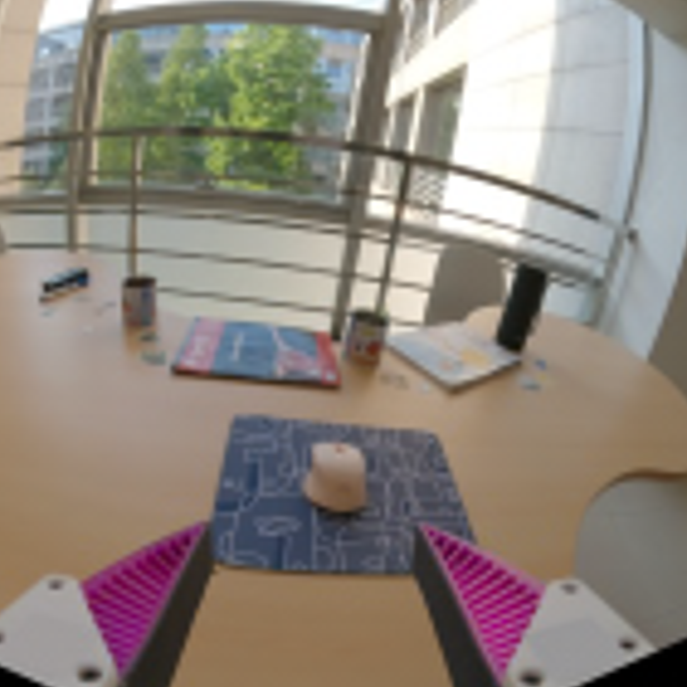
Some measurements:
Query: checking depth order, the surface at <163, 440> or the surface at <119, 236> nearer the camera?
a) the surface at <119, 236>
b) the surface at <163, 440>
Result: b
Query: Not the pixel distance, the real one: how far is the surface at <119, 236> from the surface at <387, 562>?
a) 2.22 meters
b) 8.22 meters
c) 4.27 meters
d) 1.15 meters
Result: a
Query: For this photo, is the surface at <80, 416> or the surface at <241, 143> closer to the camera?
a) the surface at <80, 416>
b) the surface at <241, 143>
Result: a
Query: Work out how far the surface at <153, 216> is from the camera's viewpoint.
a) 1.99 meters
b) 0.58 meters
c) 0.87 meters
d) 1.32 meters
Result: a
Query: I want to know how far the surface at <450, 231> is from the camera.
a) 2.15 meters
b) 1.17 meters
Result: a
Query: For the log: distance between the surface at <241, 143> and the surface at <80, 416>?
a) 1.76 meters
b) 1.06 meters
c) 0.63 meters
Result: a
